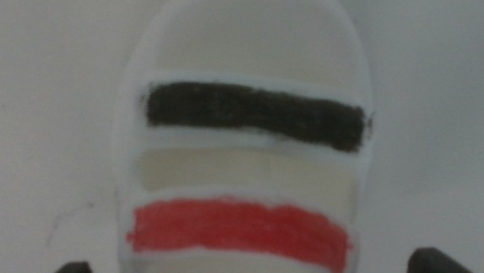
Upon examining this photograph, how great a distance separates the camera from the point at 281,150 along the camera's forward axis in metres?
0.097

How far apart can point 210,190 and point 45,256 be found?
0.060m

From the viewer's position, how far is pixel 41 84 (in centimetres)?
12.5

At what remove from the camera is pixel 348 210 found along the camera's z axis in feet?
0.423

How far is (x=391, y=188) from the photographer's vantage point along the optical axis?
0.133 metres

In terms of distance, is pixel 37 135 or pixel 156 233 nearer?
pixel 156 233

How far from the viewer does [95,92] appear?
125 millimetres

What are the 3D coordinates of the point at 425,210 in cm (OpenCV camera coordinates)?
(4.4, 1.8, 13.4)

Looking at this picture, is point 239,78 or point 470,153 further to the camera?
point 470,153

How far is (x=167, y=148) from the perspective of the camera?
98 millimetres

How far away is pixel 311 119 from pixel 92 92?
0.054m

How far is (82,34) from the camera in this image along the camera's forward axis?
0.406 ft

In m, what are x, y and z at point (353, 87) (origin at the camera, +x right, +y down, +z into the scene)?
(0.024, -0.010, 0.120)

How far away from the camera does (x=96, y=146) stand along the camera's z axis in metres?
0.127

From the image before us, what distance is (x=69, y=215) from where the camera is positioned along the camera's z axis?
0.129 metres

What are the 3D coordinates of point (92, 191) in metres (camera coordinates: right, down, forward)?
(-0.035, 0.013, 0.128)

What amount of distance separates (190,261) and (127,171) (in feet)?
0.087

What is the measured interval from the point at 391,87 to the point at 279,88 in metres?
0.044

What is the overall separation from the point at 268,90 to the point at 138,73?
0.112ft

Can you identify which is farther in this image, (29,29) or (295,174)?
(29,29)

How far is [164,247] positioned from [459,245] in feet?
0.260
